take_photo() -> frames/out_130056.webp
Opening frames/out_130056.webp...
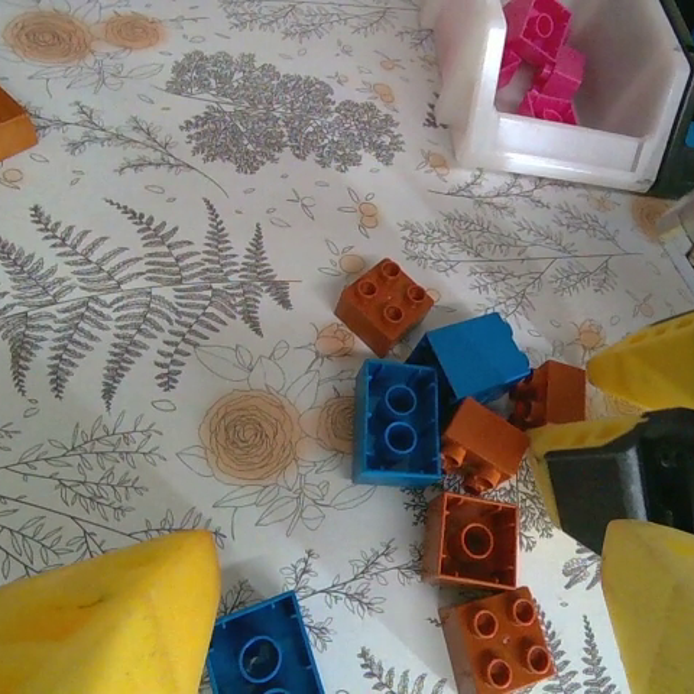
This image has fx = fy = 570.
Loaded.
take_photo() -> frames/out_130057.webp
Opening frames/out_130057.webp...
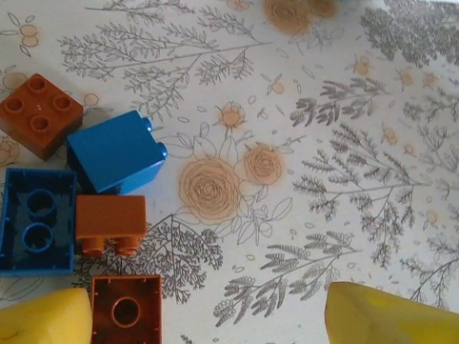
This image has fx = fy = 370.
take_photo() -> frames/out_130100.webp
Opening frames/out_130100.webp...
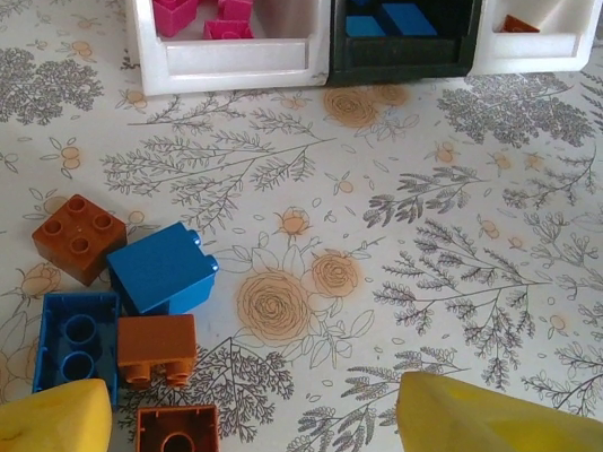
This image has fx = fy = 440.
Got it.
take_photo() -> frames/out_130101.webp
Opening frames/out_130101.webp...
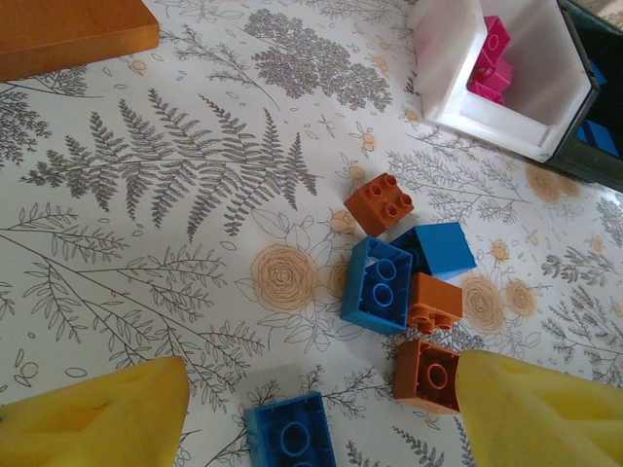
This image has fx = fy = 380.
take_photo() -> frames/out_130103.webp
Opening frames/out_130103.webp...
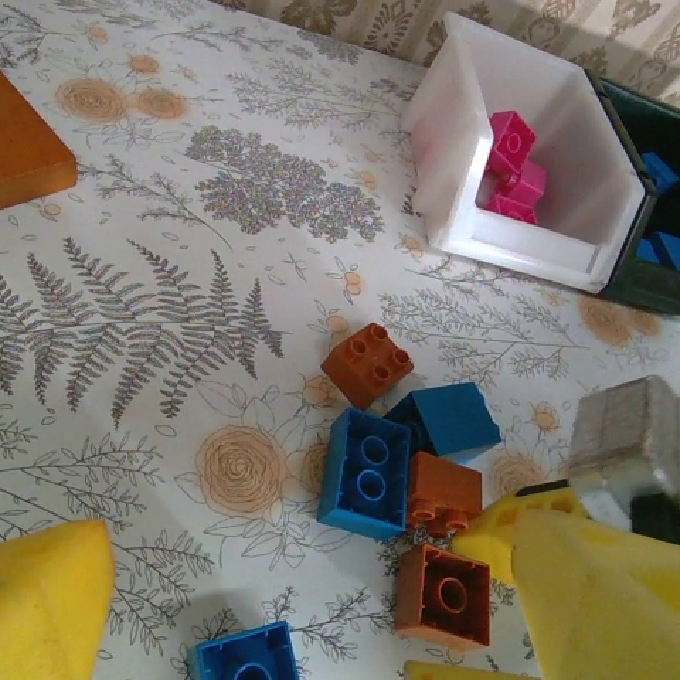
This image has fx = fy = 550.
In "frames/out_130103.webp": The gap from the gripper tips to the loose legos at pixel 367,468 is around 5.8 in.
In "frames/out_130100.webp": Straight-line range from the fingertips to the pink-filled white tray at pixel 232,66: 8.8 in.
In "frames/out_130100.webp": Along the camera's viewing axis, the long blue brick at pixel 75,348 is 7.3 in out.
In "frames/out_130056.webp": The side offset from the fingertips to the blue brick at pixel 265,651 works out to 1.8 in left.
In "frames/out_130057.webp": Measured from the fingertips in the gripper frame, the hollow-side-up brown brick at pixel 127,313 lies 1.4 in left, 2.4 in down and 2.1 in forward.
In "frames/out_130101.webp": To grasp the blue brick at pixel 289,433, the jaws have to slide left.
